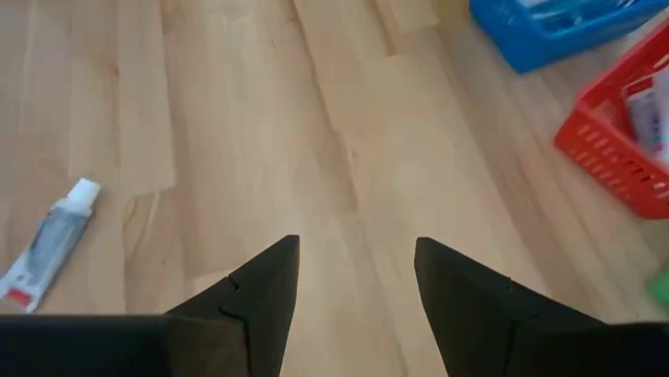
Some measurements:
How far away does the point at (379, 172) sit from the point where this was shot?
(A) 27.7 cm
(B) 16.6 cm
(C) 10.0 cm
(A) 27.7 cm

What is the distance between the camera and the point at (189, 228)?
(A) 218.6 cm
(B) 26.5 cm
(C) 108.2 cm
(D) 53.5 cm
(B) 26.5 cm

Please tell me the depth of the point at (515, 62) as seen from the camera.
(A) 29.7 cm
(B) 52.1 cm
(A) 29.7 cm

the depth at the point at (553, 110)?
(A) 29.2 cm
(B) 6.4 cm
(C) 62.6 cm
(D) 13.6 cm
(A) 29.2 cm

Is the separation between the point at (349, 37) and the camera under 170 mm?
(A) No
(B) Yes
(A) No

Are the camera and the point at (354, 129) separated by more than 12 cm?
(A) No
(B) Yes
(B) Yes

